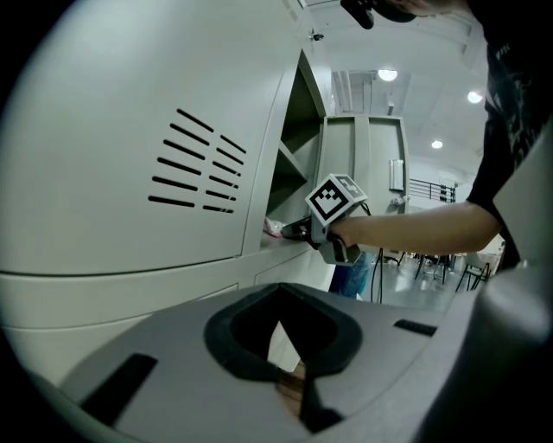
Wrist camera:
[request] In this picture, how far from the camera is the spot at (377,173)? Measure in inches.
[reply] 11.7in.
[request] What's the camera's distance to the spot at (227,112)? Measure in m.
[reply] 0.083m.
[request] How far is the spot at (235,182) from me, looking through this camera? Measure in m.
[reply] 0.108m.
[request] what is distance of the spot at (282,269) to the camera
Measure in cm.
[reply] 23.0cm.
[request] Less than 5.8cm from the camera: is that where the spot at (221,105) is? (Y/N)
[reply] N.
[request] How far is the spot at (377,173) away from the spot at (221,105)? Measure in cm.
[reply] 39.0cm.
